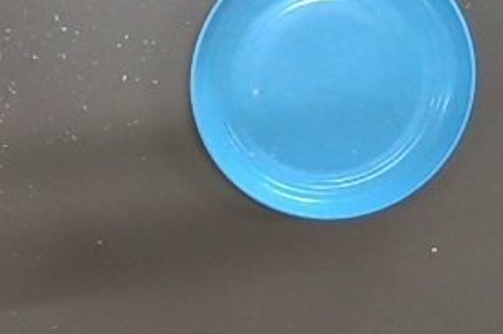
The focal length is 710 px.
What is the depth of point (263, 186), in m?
0.52
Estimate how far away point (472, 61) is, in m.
0.49
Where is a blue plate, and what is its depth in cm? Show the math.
Pixel: (333, 61)
Edge pixels: (191, 78), (474, 78)
Apparent size = 474 - 191 = 283 px
Physical size ~ 19.7 cm
Distance from the camera = focal length * physical size / apparent size = 710 * 19.7 / 283 = 49.4 cm
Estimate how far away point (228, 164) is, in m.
0.51
